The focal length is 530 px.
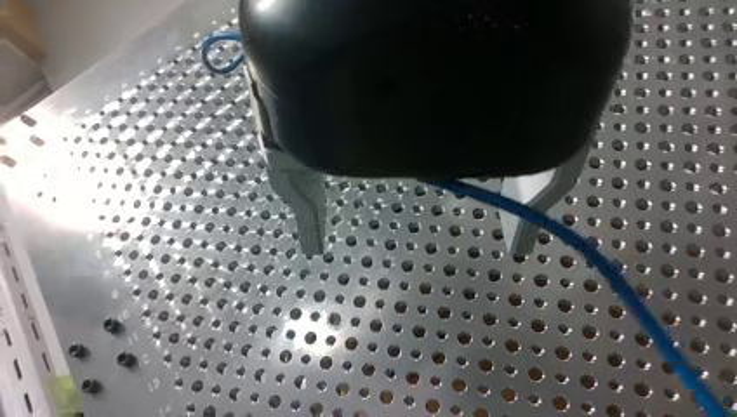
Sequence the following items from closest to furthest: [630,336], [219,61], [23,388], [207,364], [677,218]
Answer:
[630,336]
[677,218]
[207,364]
[219,61]
[23,388]

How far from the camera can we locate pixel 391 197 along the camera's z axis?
37.3cm

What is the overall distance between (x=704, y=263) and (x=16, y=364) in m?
0.729

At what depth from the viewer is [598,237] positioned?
0.329m

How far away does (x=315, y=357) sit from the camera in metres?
0.341

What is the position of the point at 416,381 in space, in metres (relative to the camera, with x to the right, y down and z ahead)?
(0.026, 0.097, 0.328)

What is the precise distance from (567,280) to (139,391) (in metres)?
0.291

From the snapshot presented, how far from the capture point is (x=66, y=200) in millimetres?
444

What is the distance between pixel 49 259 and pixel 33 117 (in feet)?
0.515

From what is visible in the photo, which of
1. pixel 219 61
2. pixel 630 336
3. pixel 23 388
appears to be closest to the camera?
pixel 630 336

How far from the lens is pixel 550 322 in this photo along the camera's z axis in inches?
12.47

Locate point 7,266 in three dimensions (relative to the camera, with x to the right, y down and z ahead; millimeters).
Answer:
(-505, 58, 729)

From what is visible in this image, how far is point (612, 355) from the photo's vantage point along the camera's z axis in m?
0.305

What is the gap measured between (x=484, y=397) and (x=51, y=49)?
5.785ft

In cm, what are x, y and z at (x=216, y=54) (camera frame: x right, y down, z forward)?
(-14.1, -15.2, 47.1)

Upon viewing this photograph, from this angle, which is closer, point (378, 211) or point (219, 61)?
point (378, 211)

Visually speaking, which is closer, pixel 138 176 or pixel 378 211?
pixel 378 211

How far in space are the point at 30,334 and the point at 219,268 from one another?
45.3 cm

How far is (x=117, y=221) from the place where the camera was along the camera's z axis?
42.3cm

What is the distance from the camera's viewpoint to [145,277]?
0.400 meters

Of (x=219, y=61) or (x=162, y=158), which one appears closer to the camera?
(x=162, y=158)

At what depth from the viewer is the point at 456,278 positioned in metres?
0.340

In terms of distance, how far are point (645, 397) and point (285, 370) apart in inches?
8.36
